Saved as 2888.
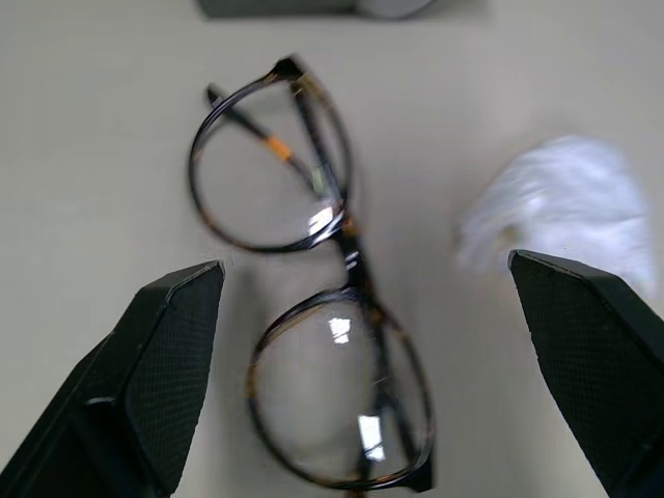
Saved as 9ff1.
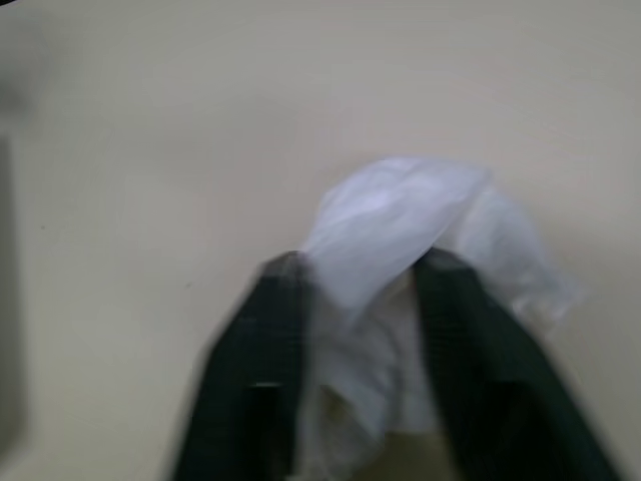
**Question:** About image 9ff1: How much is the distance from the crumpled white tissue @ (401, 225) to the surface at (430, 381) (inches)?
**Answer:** 1.4

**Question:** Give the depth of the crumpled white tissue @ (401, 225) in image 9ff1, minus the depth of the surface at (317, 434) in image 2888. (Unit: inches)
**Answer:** -1.2

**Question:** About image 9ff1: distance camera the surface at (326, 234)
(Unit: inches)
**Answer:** 3.9

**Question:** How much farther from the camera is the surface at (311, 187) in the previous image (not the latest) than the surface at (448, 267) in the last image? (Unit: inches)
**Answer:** 2.6

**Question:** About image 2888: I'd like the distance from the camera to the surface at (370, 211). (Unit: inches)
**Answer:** 5.8

